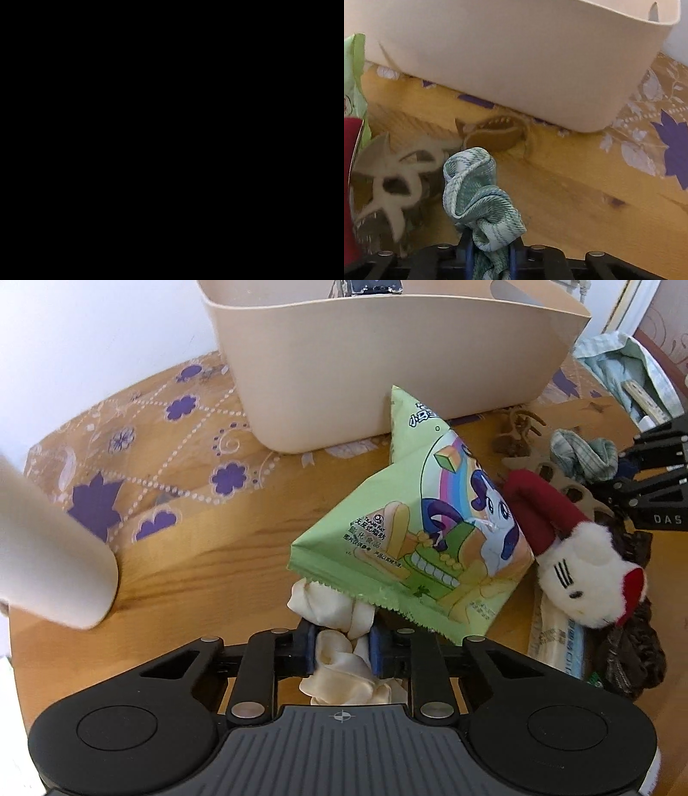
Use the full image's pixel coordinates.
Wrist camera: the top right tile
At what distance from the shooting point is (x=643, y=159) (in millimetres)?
200

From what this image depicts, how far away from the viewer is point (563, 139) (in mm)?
202

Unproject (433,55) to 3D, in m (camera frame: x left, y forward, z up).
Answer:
(0.060, 0.184, 0.065)

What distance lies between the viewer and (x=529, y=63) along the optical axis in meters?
0.162

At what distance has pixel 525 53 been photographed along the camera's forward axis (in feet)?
0.512

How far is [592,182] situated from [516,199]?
2.28 inches

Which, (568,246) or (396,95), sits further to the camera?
(396,95)

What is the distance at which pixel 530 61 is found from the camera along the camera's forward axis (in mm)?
160

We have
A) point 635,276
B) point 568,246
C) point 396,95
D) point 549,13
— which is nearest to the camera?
point 635,276

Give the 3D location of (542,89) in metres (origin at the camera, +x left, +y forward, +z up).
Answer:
(-0.018, 0.178, 0.035)

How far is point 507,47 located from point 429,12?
0.182 ft

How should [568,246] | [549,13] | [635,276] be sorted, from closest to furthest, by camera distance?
[635,276], [549,13], [568,246]

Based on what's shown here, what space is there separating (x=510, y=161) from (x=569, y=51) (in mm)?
87

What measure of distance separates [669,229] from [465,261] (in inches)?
6.43

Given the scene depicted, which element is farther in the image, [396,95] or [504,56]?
[396,95]

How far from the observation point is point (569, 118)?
0.631ft

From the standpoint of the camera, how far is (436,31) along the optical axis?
16.2 cm

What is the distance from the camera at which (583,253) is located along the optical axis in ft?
0.513

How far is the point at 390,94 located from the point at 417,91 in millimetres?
25

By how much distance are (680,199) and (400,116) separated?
0.242 metres

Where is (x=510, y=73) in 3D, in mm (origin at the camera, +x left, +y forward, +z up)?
(3, 177, 45)

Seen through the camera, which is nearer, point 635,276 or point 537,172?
point 635,276

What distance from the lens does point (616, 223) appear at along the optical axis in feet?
0.555
